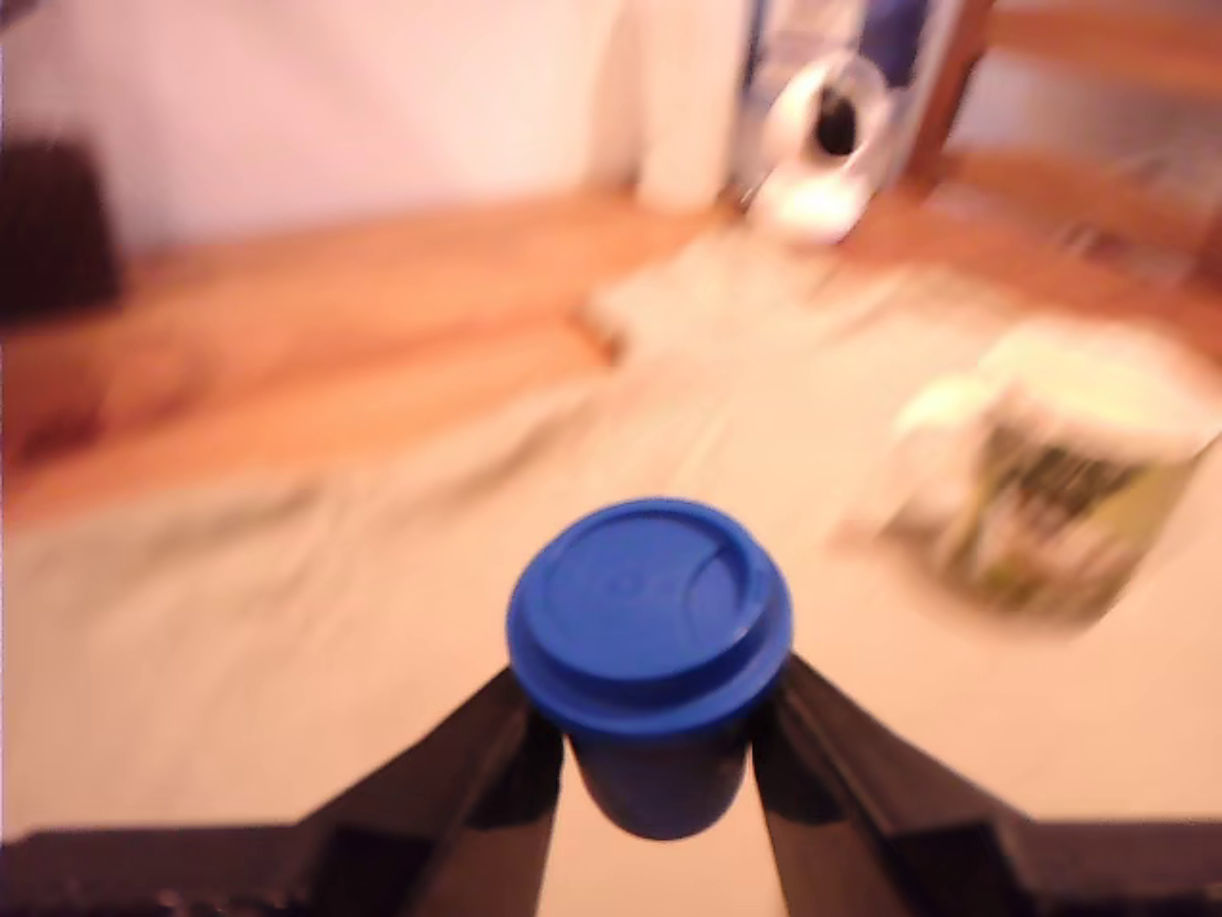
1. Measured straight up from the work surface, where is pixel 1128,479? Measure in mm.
62 mm.
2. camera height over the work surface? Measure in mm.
212 mm.
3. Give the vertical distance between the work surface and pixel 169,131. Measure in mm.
67 mm.
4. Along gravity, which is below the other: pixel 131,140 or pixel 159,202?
Pixel 159,202.
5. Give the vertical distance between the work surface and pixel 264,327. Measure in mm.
0 mm.
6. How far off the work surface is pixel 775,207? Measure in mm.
20 mm.
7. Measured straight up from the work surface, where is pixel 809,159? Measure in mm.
57 mm.
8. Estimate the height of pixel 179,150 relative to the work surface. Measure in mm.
55 mm.
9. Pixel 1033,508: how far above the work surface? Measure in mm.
41 mm.
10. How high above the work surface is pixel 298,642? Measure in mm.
0 mm.
